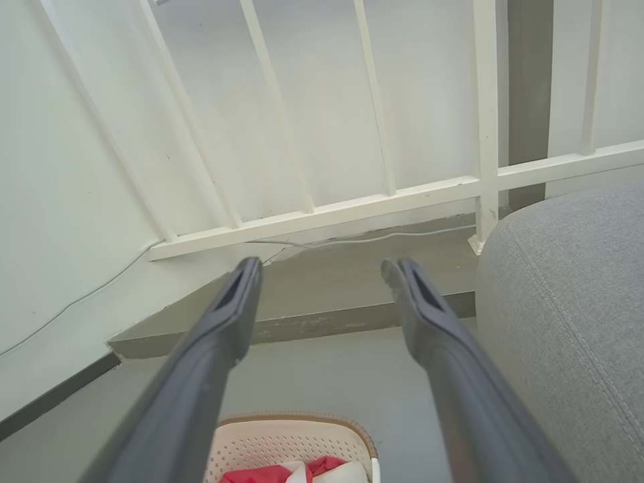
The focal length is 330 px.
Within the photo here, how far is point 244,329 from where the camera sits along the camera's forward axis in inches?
3.46

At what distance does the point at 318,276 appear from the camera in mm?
888

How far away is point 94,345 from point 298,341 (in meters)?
0.557

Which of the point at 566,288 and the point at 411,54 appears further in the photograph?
the point at 411,54

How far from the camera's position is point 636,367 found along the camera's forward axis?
0.224m

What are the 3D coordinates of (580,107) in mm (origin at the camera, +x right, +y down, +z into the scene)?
(612, -317, 761)

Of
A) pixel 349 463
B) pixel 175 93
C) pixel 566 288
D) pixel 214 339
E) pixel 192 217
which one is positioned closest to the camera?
pixel 214 339

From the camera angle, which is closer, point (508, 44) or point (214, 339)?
point (214, 339)

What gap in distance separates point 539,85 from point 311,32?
58.2cm

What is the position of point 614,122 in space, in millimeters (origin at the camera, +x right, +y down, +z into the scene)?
(675, -275, 737)

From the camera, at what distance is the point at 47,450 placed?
69.6 centimetres

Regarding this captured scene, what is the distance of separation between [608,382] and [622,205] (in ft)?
0.739

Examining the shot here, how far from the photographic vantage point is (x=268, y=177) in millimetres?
1022

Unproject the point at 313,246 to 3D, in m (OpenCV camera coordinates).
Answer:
(-0.026, 0.017, 1.041)

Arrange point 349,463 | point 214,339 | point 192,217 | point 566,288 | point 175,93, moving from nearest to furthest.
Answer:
point 214,339
point 566,288
point 349,463
point 175,93
point 192,217

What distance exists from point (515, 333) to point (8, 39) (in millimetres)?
1009

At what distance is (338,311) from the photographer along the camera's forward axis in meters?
0.744

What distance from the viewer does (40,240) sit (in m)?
0.721

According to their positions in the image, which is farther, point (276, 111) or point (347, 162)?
point (347, 162)

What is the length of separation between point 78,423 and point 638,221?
1.089 meters

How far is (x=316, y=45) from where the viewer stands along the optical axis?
83.2 cm

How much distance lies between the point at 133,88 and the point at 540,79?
0.988 metres

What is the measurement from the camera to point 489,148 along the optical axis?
0.674 meters
